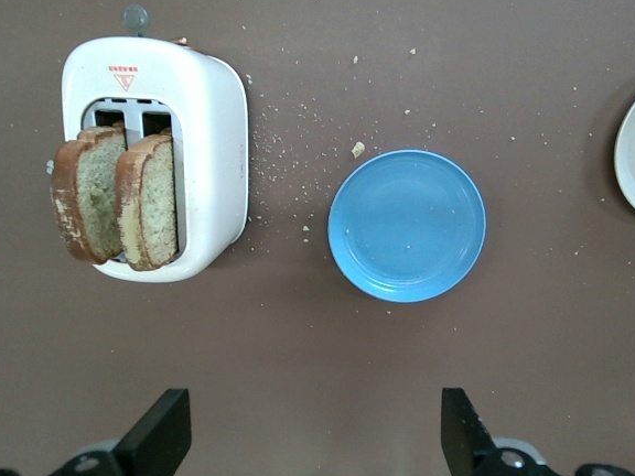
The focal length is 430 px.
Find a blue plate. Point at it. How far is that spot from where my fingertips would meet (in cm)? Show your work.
Where the fingertips would meet: pixel (317, 397), depth ≈ 16.4 cm
Blue plate: pixel (408, 214), depth ≈ 54.7 cm
Ahead = object depth − fingertip depth = 54.7 − 16.4 = 38.3 cm
Right of the fingertips ≈ 9.2 cm
Down from the fingertips ≈ -9.0 cm
Total distance = √(ahead² + right² + down²) = √(38.3² + 9.2² + (-9.0)²) = 40.4 cm
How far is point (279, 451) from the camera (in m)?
0.652
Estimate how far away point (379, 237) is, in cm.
55.6
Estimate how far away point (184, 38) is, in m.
0.497
